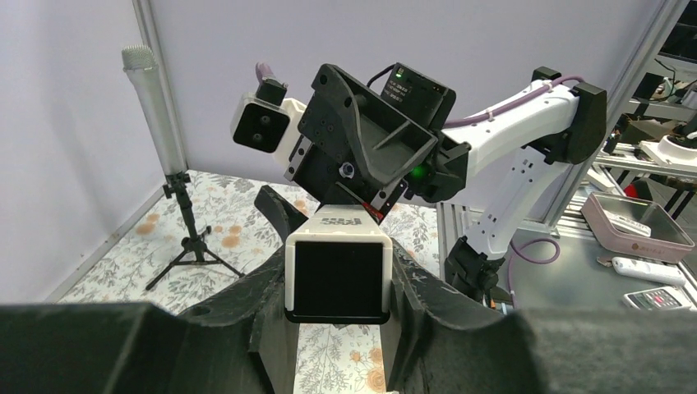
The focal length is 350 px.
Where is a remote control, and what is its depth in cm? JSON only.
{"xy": [632, 227], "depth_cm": 90.6}
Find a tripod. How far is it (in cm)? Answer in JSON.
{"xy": [195, 245], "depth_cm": 68.7}
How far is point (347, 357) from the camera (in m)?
0.599
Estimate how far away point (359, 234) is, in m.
0.100
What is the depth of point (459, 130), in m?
0.413
